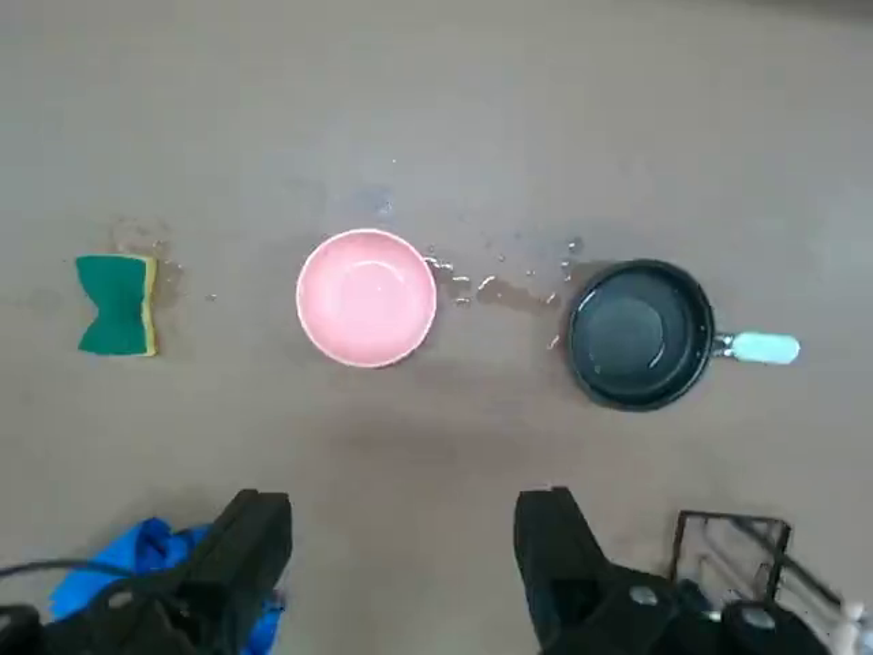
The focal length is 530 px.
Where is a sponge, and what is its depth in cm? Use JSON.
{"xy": [119, 304], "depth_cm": 53.3}
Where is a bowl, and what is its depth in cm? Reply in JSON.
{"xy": [367, 298], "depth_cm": 55.9}
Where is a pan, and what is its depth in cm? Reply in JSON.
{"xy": [640, 333], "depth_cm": 58.4}
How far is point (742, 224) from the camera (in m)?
0.575
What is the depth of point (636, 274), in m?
0.572
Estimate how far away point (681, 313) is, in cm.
58.1
